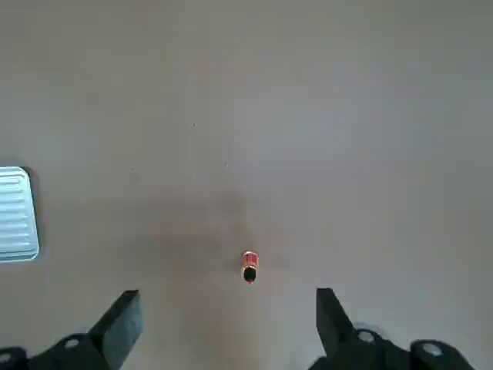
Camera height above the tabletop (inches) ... 24
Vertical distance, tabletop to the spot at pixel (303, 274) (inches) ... 0
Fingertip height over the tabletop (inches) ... 18
